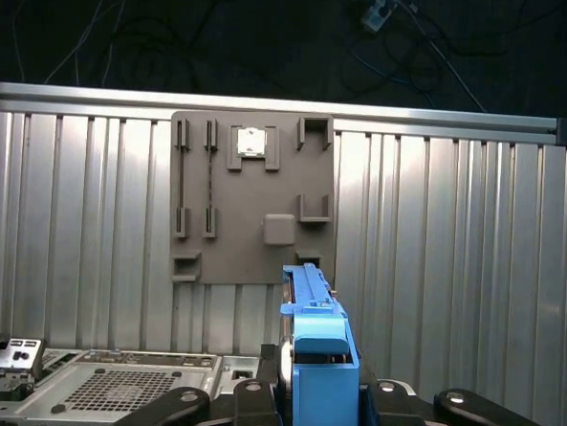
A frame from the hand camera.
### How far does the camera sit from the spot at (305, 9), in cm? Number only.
135.3

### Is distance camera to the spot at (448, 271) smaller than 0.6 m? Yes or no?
Yes.

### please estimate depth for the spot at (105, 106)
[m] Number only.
0.488

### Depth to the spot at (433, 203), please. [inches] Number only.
19.8

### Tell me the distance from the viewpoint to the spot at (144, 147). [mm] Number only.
489

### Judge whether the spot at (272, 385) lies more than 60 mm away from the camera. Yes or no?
Yes.

